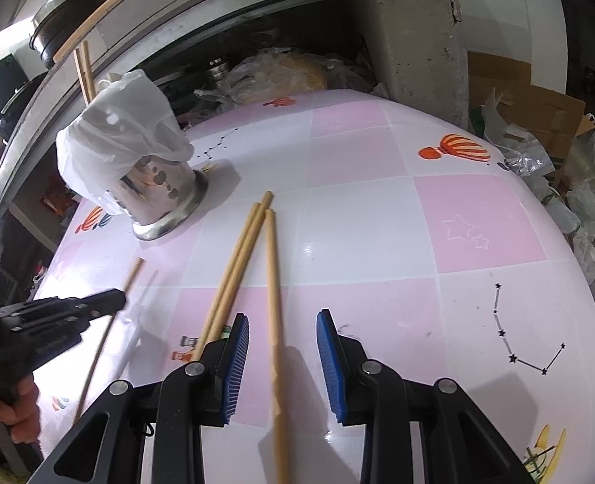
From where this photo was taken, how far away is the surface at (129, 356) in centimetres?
The camera is separated from the surface at (129, 356) by 17.1 cm.
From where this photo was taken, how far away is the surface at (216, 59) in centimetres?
The camera is separated from the surface at (216, 59) by 62.6 cm.
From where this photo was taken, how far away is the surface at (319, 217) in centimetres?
The camera is separated from the surface at (319, 217) by 20.8 cm.
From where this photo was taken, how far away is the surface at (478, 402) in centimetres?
The camera is separated from the surface at (478, 402) by 9.2 cm.
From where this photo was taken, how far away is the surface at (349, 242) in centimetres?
The camera is separated from the surface at (349, 242) by 18.3 cm.
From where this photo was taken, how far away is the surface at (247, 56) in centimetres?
The camera is separated from the surface at (247, 56) by 62.8 cm.
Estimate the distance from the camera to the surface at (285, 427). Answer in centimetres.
The camera sees the surface at (285, 427) at a depth of 11.5 cm.
